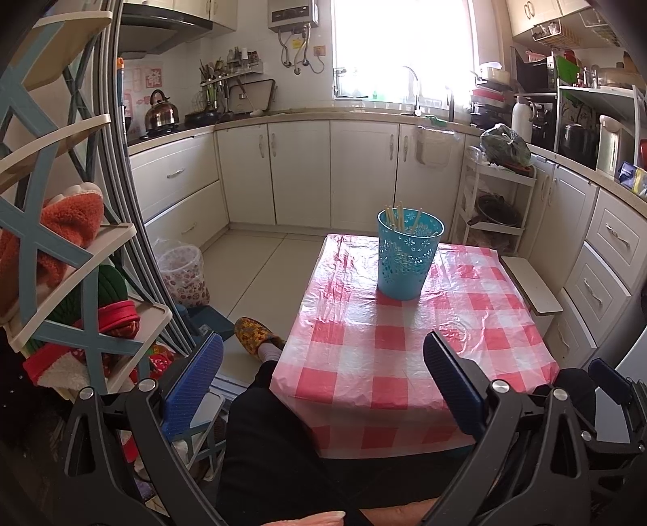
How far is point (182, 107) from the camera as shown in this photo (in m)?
1.527

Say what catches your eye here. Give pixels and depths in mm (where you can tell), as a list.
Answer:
- teal perforated basket [409,254]: 429 mm
- blue-and-cream shelf rack [60,251]
- lined bin [182,275]: 938 mm
- red-and-white checked cover [409,347]: 397 mm

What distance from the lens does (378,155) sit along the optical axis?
4.076 feet

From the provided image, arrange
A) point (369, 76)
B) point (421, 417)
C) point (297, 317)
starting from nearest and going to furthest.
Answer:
point (421, 417), point (297, 317), point (369, 76)

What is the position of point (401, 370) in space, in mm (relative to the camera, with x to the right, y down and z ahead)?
(127, 171, 359)

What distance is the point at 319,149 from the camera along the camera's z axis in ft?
4.263

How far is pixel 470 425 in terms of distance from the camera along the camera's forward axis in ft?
0.198

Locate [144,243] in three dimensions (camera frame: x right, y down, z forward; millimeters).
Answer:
(-433, -47, 496)

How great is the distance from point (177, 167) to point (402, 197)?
1273 millimetres

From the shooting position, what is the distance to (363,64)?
1.389 meters

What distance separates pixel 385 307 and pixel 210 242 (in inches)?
54.99

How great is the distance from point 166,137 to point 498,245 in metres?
1.858

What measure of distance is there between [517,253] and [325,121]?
1.294 metres

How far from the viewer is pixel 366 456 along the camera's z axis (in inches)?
13.37

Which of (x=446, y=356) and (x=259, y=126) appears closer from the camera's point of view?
(x=446, y=356)

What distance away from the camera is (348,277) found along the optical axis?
1.868ft

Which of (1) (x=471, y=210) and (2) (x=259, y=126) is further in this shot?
(2) (x=259, y=126)

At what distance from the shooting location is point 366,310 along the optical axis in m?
0.481
